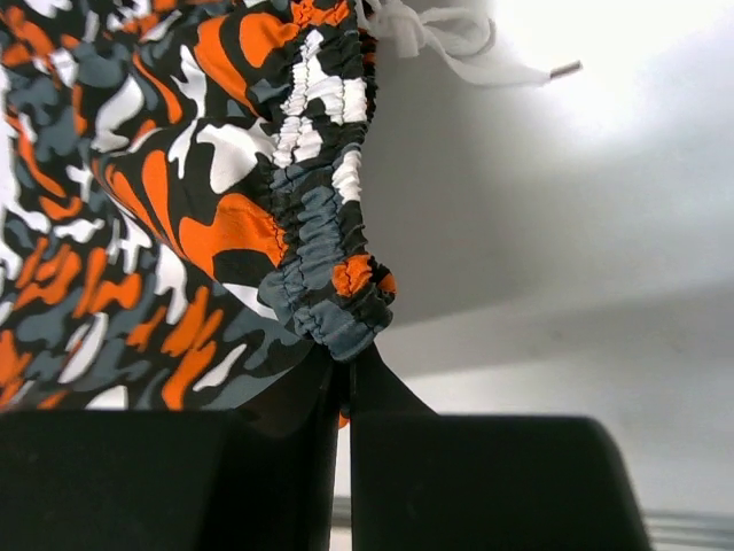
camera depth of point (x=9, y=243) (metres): 0.356
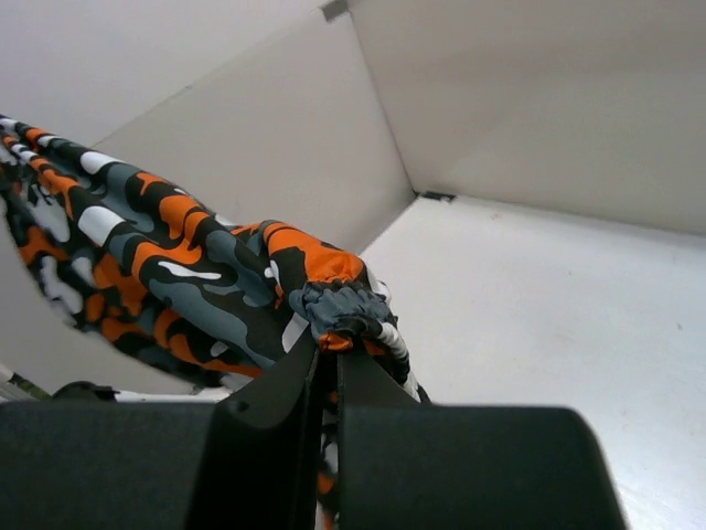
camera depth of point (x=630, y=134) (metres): 0.753
